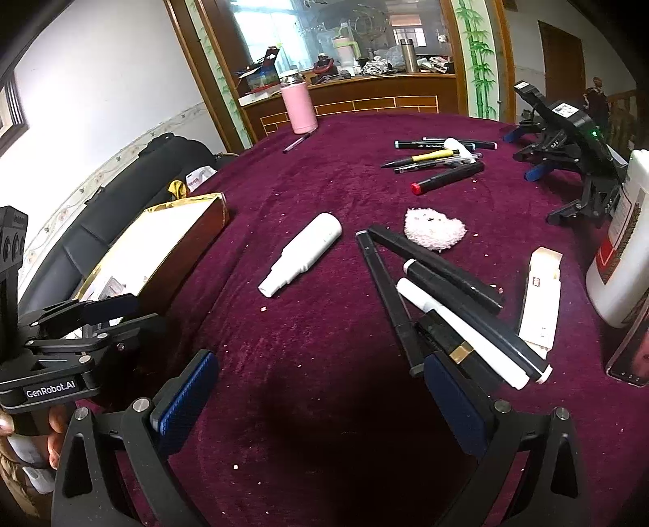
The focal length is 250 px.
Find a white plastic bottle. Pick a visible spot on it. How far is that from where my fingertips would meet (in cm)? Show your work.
Where the fingertips would meet: at (322, 348), depth ≈ 12.9 cm
White plastic bottle: at (302, 253), depth ≈ 22.5 cm
Ahead = object depth − fingertip depth = 22.5 − 12.9 = 9.6 cm
Right of the fingertips ≈ -1.8 cm
Down from the fingertips ≈ -6.1 cm
Straight-line distance = √(ahead² + right² + down²) = √(9.6² + (-1.8)² + (-6.1)²) = 11.5 cm
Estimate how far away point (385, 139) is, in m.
0.424
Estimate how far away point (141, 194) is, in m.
0.989
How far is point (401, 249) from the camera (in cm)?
21.2
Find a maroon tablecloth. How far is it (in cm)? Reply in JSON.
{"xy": [324, 170], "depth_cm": 38.1}
